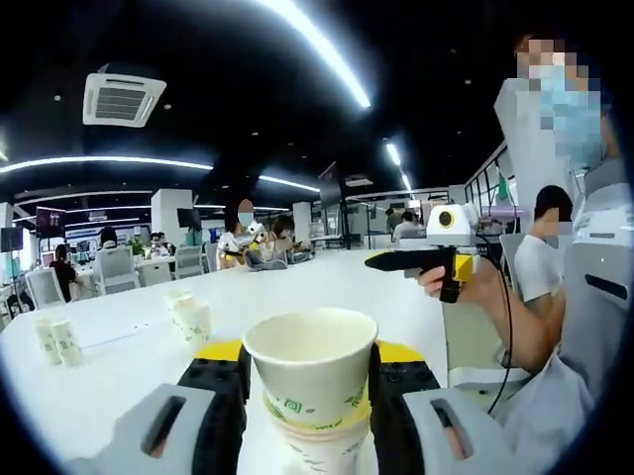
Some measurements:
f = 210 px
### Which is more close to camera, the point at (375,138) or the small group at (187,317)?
The small group at (187,317).

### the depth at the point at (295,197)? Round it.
Approximately 5.8 m.

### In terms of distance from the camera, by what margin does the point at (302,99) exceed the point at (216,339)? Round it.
Approximately 1.9 m.

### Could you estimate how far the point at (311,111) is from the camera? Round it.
Approximately 2.6 m.

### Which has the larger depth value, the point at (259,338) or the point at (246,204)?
The point at (246,204).

